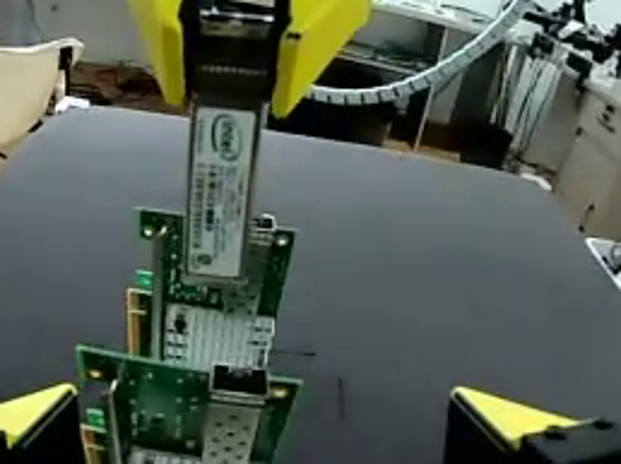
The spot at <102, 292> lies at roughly 35.3 centimetres from the camera.
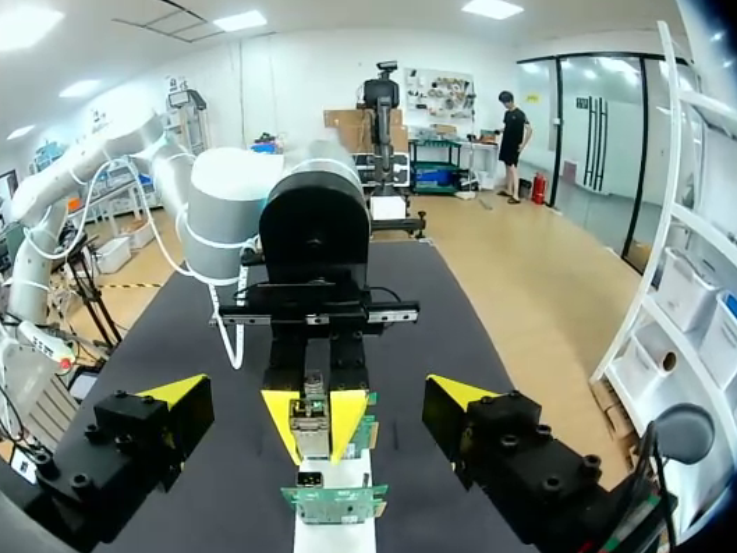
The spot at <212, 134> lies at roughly 323.3 centimetres from the camera.
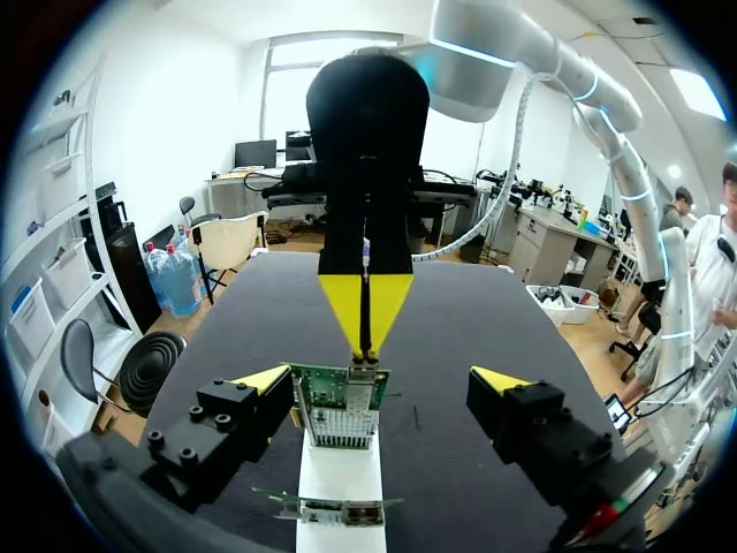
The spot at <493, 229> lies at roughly 228.9 centimetres from the camera.
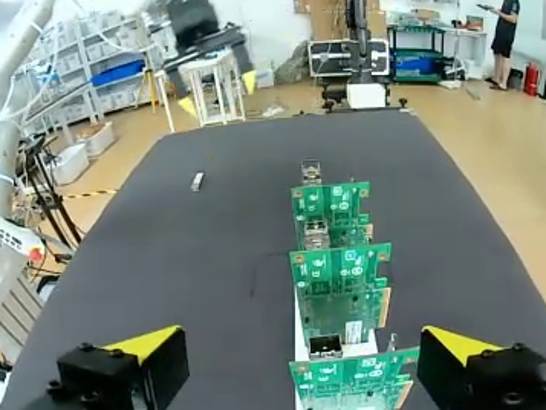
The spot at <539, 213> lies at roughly 134.2 centimetres from the camera.
